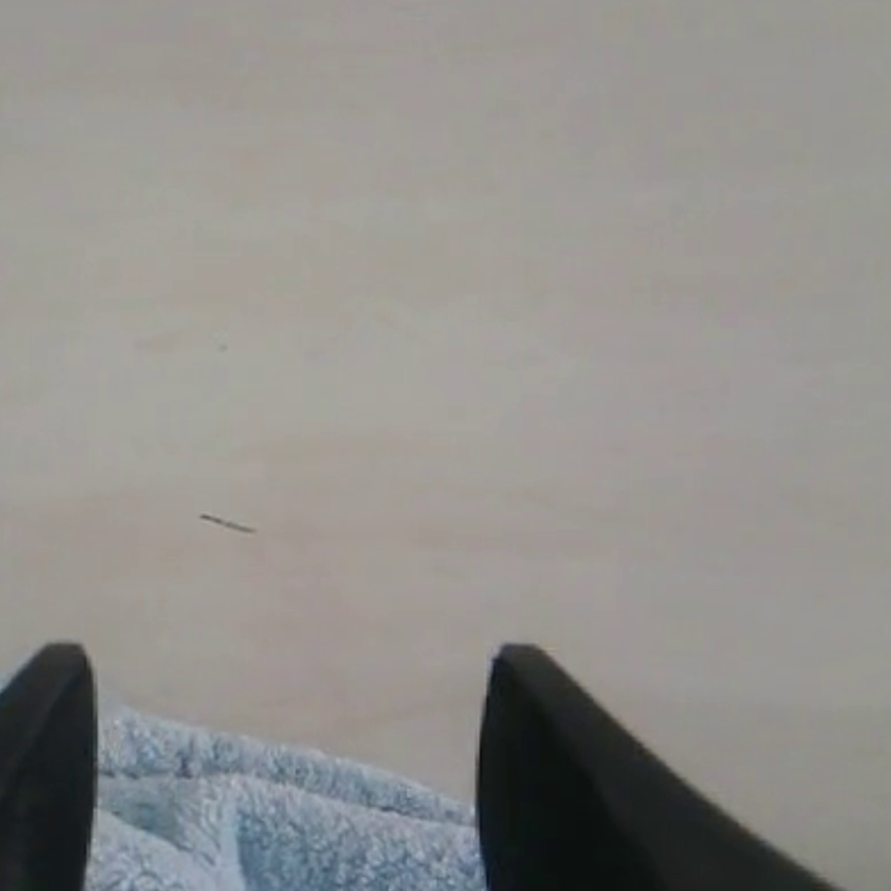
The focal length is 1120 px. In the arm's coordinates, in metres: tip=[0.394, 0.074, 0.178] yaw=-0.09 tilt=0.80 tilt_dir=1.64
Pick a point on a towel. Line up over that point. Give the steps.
Towel: pixel (269, 883)
Going straight down, the gripper lands at: (394, 852)
Error right in the image ≈ -0.032 m
Error up in the image ≈ -0.007 m
Image right, in the arm's axes = (cos(yaw), sin(yaw)) = (cos(-0.09), sin(-0.09)) = (0.996, -0.090)
Image up, in the arm's axes = (-sin(yaw), cos(yaw)) = (0.090, 0.996)
Move = error right · image right + error up · image up = -0.032 · (0.996, -0.090) + (-0.007) · (0.090, 0.996) = (-0.033, -0.004) m
Target = tip + move = (0.394, 0.074) + (-0.033, -0.004) = (0.361, 0.070) m
Length of the move = √((-0.033)² + (-0.004)²) = 0.033 m
Lined up already (within 0.02 m)? 0.033 ≥ 0.02, so no
